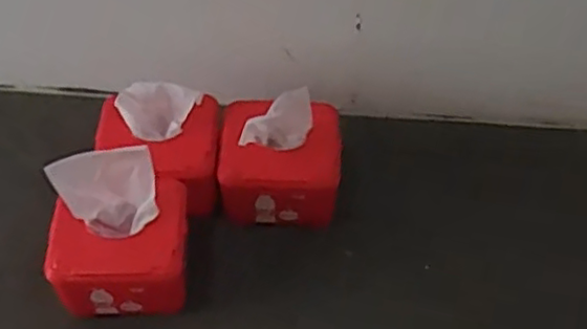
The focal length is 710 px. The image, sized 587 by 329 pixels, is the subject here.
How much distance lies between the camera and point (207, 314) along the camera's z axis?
723 millimetres

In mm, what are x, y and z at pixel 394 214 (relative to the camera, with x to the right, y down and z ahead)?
(117, 58, 822)

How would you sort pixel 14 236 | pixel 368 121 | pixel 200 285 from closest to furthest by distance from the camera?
pixel 200 285 < pixel 14 236 < pixel 368 121

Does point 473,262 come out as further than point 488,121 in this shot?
No

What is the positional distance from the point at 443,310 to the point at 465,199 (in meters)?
0.146

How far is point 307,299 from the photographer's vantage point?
2.478 ft

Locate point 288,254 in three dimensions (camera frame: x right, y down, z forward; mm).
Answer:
(-5, 99, 780)

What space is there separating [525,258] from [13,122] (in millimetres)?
641

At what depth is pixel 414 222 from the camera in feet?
2.677

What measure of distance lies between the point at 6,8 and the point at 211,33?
0.294 m

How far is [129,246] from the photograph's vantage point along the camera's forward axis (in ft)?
2.193

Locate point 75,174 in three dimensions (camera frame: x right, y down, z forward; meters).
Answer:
(-0.207, 0.009, 0.668)

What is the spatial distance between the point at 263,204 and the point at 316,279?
0.101m

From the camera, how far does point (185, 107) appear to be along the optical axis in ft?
2.485

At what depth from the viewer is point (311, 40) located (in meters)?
0.815

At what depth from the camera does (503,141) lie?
874 millimetres

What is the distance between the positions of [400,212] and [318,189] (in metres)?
0.127

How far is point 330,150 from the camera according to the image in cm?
75.1

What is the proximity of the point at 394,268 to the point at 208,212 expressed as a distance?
218 millimetres

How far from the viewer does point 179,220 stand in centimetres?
68.6

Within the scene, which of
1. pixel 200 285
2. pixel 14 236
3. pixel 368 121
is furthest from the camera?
pixel 368 121

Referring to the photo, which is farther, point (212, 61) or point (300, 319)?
point (212, 61)
